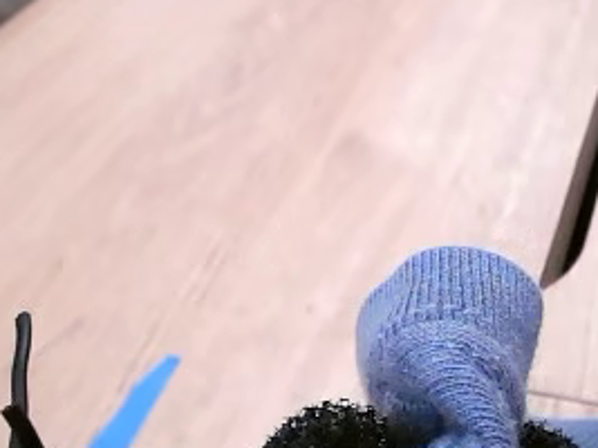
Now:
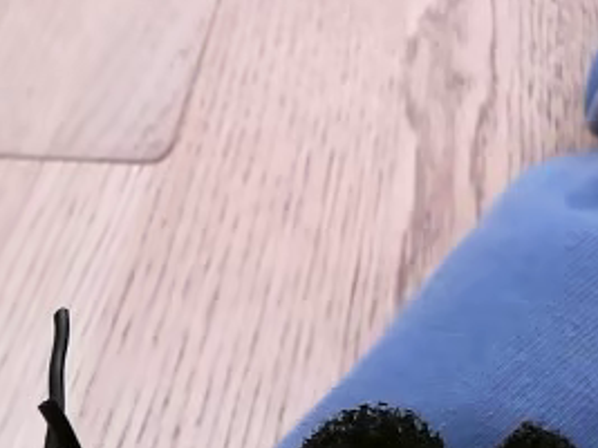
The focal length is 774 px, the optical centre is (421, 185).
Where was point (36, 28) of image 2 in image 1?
out of view
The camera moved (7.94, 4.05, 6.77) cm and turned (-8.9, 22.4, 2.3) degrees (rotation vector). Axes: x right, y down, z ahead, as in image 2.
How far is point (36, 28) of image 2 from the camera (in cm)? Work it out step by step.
In image 1: out of view, so can't triangulate
Depth by eye ≈ 24.3 cm
